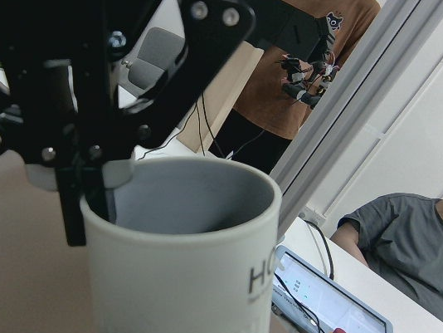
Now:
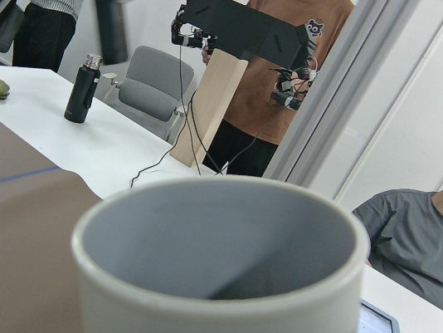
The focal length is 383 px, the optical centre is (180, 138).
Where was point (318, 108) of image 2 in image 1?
[338, 101]
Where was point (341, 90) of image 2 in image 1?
[363, 84]
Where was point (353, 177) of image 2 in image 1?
[357, 177]
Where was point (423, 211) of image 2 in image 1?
[426, 217]
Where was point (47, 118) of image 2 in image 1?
hidden
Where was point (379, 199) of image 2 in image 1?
[383, 201]
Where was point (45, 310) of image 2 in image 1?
[44, 282]
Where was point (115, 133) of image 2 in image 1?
hidden
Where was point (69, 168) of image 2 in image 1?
hidden
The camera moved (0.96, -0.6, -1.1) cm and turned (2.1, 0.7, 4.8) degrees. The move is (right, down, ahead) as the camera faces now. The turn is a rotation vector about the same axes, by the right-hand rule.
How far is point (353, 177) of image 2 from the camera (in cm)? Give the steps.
In image 1: (357, 177)
Lens distortion: small
Corrected for the turn = (357, 177) rotated by (-2.1, -0.7, -4.8) degrees = (355, 176)
Shift in x = 355 - 353 = 2 px, too small to triangulate
Depth ≈ 227.9 cm
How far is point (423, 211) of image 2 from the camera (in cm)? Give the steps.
In image 1: (426, 217)
Lens distortion: small
Corrected for the turn = (426, 217) rotated by (-2.1, -0.7, -4.8) degrees = (428, 210)
Shift in x = 428 - 423 = 5 px, too small to triangulate
Depth ≈ 136.1 cm
